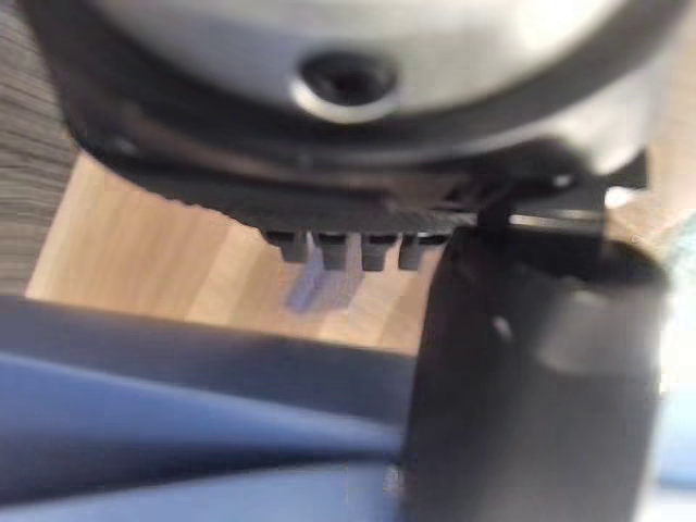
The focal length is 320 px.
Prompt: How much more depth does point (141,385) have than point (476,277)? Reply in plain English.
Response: Around 0.026 m, I think.

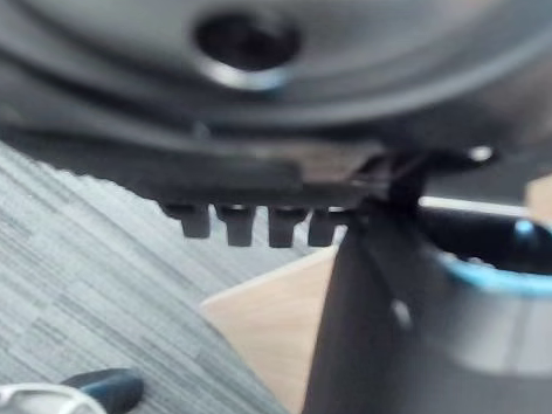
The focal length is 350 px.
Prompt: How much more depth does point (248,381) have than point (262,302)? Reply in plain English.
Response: Around 0.264 m, I think.

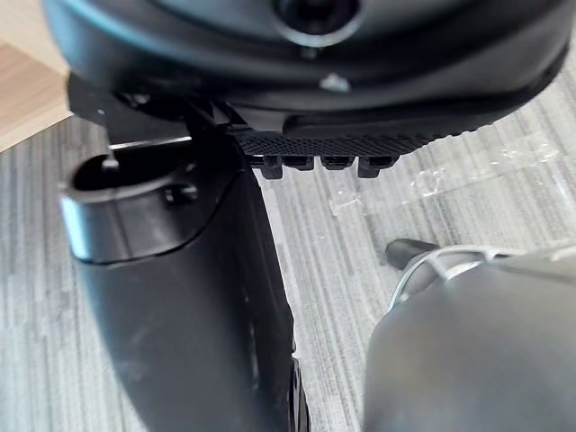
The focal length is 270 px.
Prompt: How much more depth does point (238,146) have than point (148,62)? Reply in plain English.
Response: Around 0.028 m, I think.

